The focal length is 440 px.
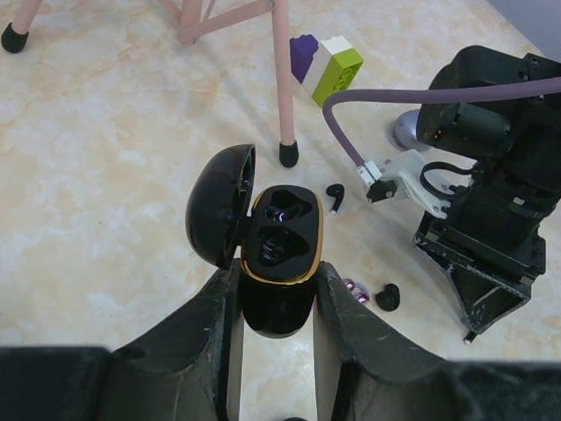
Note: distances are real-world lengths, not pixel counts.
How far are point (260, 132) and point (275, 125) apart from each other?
0.021 m

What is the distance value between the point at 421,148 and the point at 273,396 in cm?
31.3

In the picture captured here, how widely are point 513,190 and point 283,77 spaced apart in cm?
20.5

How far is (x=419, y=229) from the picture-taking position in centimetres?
36.8

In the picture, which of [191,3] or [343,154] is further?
[343,154]

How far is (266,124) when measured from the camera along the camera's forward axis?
1.526 feet

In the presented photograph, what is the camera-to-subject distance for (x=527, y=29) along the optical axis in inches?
29.01

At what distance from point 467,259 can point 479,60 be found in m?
0.158

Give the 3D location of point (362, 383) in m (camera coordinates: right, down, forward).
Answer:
(0.011, 0.023, 0.057)

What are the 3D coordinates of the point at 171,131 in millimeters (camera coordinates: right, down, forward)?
(-107, -77, 427)

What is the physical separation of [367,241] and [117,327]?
242 millimetres

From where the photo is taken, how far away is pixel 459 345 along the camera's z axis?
1.336ft

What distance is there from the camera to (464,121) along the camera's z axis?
288 millimetres

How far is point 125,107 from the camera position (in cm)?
42.5

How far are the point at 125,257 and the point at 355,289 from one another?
205mm

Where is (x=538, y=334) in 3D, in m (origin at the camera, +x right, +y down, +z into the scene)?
(0.262, 0.126, 0.438)

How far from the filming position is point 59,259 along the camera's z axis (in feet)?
1.121

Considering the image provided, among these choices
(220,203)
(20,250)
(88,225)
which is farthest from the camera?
(88,225)

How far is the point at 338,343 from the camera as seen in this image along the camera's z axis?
80mm

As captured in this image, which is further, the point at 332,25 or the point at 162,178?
the point at 332,25

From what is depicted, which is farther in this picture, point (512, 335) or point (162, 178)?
point (512, 335)

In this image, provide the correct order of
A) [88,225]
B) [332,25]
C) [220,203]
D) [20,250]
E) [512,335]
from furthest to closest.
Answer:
[332,25] > [512,335] > [88,225] > [20,250] > [220,203]

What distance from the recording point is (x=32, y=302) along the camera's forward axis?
1.056 ft
